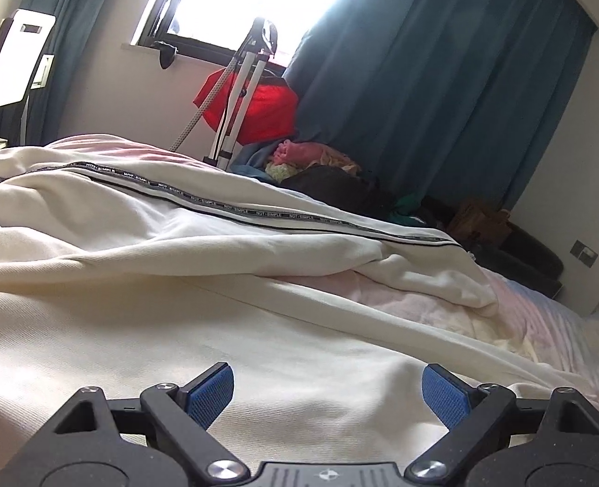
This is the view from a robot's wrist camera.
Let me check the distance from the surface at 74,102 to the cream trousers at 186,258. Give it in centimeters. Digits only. 174.0
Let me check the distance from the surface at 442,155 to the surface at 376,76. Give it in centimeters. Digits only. 55.8
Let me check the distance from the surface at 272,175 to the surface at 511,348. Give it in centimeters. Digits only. 112.6
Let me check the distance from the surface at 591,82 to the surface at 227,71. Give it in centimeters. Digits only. 217.2
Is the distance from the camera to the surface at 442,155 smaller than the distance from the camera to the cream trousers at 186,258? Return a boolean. False
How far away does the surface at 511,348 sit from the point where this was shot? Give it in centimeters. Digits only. 53.1
